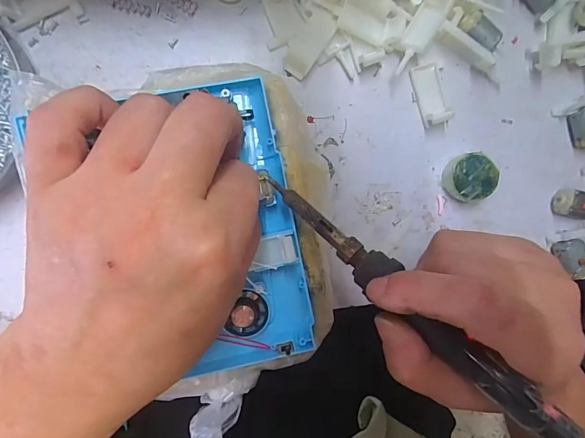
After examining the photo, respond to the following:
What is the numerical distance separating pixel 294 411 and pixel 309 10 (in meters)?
0.331

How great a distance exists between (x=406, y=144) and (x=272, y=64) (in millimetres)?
106

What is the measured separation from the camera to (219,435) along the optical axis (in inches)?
9.04

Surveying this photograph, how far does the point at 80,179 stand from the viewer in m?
0.132

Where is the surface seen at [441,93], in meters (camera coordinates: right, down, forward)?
(0.103, -0.086, 0.249)

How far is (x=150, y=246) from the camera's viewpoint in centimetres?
12.4

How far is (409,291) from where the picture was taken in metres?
0.145

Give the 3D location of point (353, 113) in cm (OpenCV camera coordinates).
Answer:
(4.2, -7.3, 25.2)

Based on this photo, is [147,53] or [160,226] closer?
[160,226]

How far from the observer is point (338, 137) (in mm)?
253

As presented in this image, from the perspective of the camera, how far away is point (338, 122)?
25.2cm

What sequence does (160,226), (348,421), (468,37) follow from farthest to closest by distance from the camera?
(348,421) > (468,37) > (160,226)

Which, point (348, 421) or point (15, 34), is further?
point (348, 421)

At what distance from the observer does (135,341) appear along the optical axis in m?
0.134

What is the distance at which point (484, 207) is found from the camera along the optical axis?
26.1 cm

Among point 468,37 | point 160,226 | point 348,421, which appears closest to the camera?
point 160,226

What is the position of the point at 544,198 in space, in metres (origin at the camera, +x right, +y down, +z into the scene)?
(0.185, -0.015, 0.261)

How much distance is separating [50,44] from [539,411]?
0.327 m

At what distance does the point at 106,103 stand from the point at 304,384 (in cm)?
30.0

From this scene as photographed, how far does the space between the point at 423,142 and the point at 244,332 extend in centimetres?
17.5

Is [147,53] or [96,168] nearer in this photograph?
[96,168]

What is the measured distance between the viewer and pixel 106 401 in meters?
0.144

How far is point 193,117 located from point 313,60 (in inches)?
5.16
